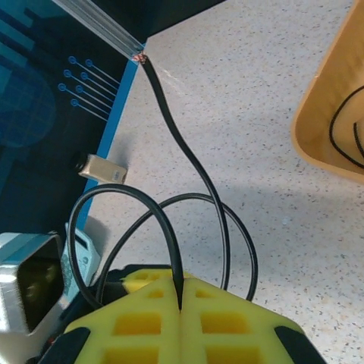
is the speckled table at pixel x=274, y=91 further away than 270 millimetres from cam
yep

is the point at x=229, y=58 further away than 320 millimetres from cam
yep

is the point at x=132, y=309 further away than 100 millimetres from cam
nope

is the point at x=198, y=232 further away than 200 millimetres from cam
yep

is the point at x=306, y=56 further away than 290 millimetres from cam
yep

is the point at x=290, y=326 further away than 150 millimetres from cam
nope

